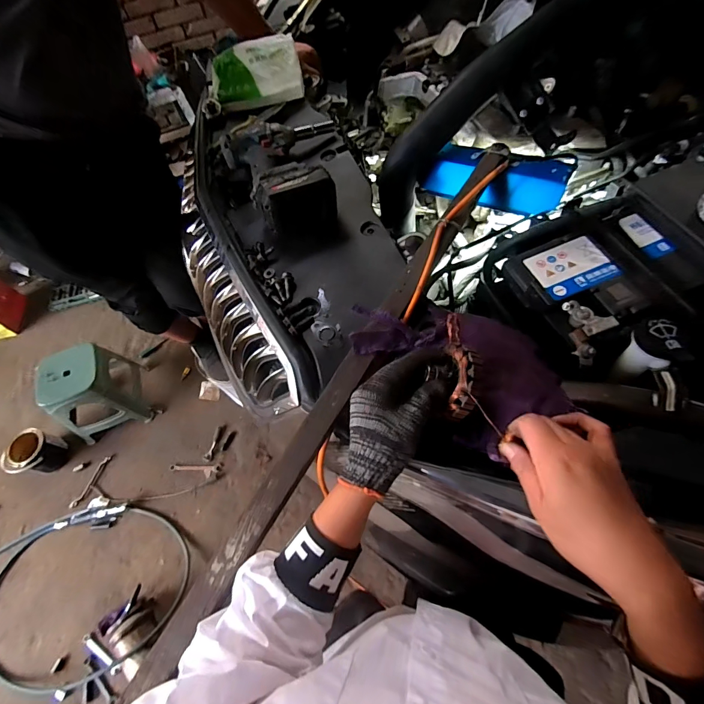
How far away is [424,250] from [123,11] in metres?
2.253

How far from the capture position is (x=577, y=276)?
1.618 feet

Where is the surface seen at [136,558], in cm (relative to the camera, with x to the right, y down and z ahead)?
(-80.8, 77.4, 141.8)

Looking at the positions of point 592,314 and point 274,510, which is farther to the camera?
point 592,314

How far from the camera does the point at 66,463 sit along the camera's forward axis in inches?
63.41

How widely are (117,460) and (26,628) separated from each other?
0.602 metres

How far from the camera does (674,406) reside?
1.276 feet

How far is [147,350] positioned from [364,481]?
185.5 centimetres

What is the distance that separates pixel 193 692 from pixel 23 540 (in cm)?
179.7

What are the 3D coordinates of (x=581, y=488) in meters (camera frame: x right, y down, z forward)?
(0.163, 0.097, 0.268)

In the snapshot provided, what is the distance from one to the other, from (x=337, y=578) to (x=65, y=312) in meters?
2.344

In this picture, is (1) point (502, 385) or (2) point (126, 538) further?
(2) point (126, 538)

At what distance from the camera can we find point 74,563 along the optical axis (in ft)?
4.682

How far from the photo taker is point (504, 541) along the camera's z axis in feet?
1.489

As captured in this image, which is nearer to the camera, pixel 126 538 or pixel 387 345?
pixel 387 345

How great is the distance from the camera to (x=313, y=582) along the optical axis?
34.4 centimetres

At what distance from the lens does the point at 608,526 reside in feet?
0.836

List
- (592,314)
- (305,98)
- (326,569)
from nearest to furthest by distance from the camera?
1. (326,569)
2. (592,314)
3. (305,98)

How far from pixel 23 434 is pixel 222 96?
1.594 metres

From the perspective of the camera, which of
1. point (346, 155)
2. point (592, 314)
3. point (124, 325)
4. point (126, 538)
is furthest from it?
point (124, 325)

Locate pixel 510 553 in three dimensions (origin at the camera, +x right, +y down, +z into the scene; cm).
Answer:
(18.9, 24.1, 45.1)

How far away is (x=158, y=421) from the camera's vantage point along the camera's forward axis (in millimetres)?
1713

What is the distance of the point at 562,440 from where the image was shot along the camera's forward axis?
11.52 inches
